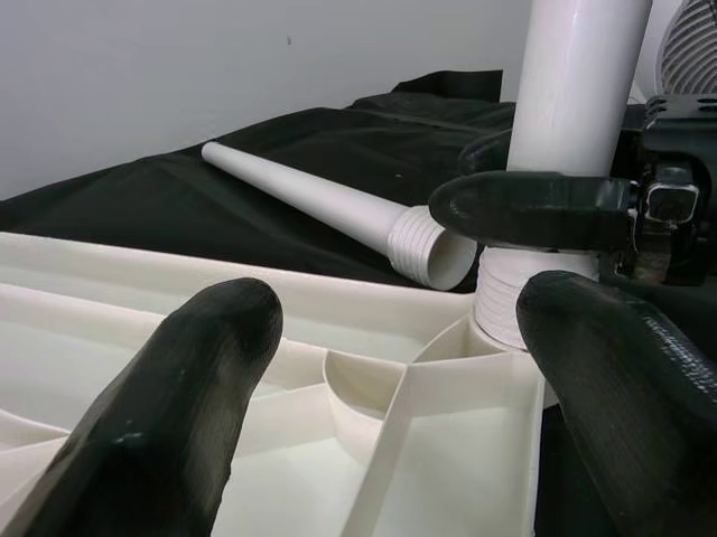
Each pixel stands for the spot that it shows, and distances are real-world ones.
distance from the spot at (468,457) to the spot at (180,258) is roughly 226 mm
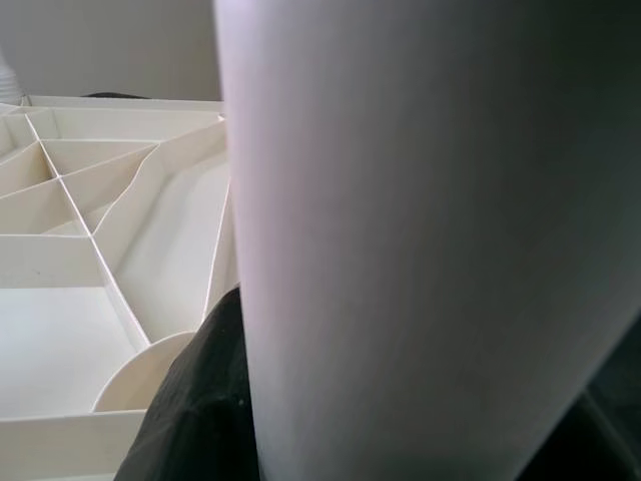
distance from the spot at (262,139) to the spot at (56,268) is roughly 240 mm
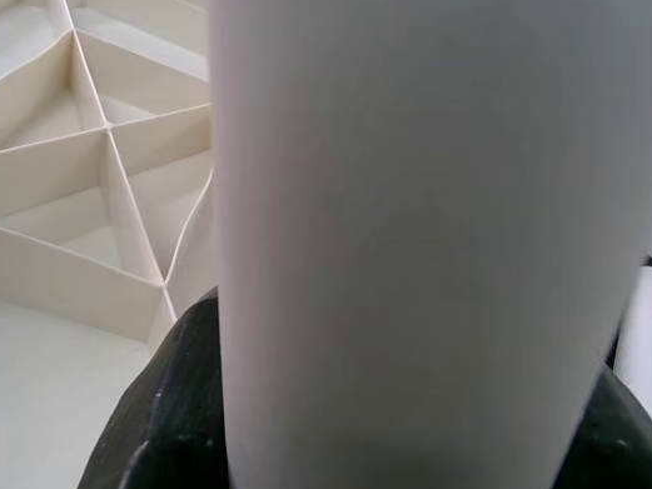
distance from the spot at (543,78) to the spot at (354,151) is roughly 18 mm
